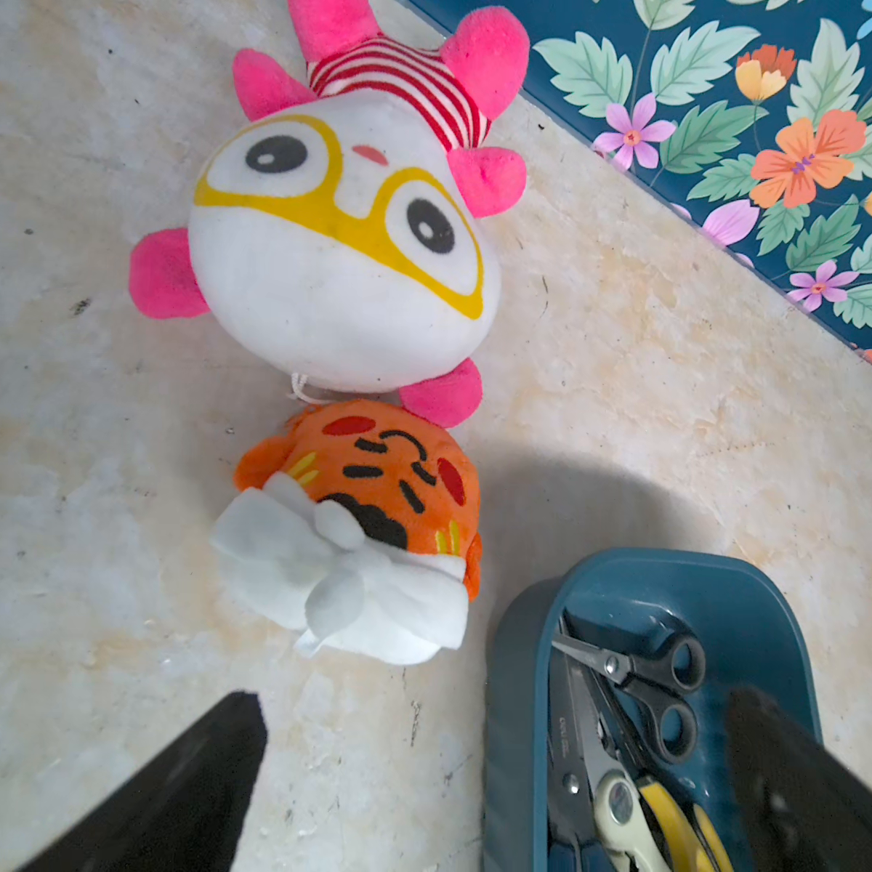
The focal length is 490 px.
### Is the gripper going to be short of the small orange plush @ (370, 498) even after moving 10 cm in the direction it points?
no

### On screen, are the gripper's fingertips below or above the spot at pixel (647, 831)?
above

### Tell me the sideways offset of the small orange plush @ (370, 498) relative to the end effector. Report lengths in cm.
left: 4.6 cm

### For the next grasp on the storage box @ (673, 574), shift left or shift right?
right

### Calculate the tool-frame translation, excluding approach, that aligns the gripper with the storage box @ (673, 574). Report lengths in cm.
right: 8.5 cm, then down: 7.8 cm

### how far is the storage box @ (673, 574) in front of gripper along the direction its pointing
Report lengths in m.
0.125 m

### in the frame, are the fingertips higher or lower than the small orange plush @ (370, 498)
lower

